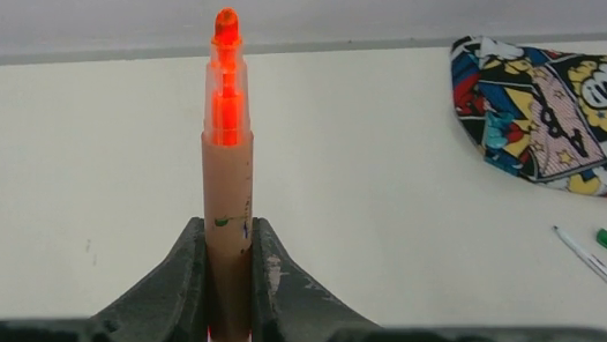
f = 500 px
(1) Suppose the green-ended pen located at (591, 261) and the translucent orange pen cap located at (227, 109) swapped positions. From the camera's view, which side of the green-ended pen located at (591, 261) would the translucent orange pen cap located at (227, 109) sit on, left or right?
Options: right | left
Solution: right
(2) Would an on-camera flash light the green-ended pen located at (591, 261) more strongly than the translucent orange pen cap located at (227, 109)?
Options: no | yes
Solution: no
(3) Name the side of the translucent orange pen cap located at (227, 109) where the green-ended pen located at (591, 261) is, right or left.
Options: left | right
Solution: right
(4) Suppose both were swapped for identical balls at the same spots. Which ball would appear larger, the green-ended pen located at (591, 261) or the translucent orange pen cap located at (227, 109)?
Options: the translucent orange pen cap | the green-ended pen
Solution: the translucent orange pen cap
